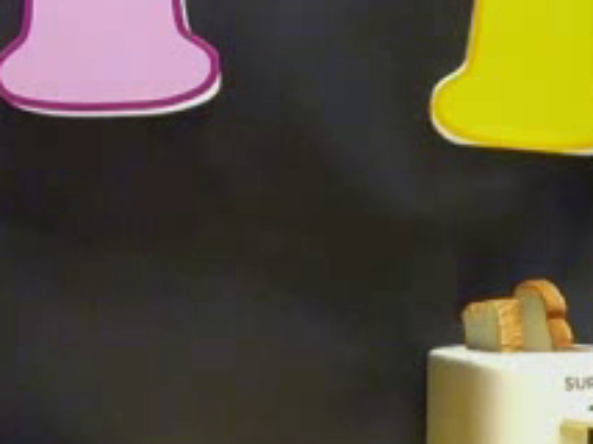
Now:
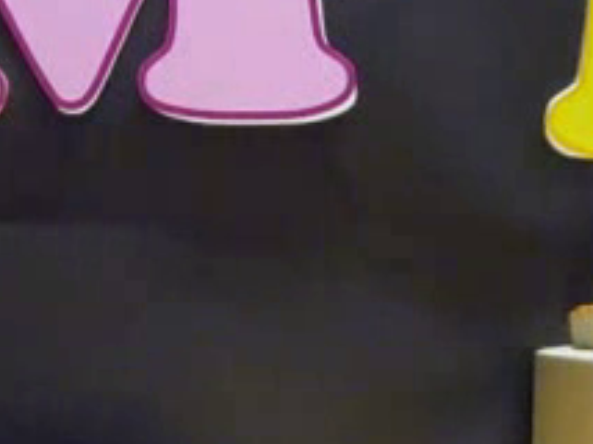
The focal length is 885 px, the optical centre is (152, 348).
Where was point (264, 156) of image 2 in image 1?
[130, 149]
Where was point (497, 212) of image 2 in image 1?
[381, 204]
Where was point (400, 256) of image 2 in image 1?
[274, 251]
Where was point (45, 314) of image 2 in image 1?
out of view
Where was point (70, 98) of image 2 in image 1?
out of view
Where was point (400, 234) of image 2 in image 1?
[273, 228]
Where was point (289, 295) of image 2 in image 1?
[156, 293]
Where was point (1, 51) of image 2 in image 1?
out of view
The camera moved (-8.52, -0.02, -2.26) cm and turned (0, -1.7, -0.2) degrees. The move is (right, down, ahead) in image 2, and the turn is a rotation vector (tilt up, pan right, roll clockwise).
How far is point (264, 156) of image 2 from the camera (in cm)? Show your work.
In image 1: (130, 149)
Lens distortion: too large to triangulate
Depth by eye ≈ 65.8 cm
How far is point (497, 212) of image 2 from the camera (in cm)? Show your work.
In image 1: (381, 204)
Lens distortion: too large to triangulate
Depth by eye ≈ 66.7 cm
